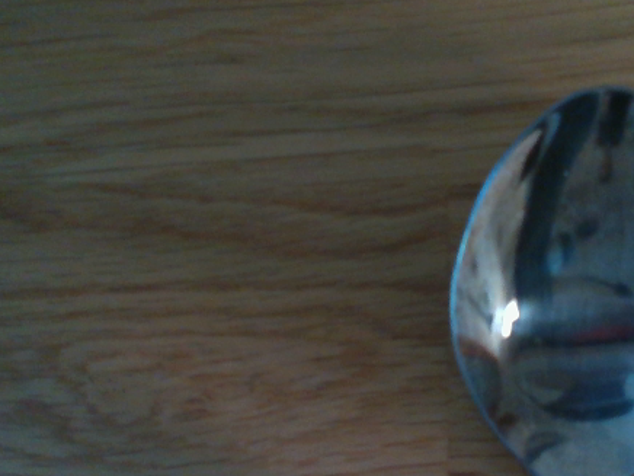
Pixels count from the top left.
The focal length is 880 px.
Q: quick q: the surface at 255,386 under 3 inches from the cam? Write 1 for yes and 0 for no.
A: 0
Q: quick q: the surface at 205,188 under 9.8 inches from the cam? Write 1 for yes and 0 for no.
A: 1
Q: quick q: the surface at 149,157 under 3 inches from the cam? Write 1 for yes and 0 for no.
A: 0
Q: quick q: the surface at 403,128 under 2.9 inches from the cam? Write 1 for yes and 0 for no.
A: 0
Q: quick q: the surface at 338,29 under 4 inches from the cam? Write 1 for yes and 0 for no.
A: 0
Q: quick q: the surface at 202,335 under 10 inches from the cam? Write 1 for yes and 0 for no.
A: 1
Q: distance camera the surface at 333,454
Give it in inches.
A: Somewhere near 5.8 inches.
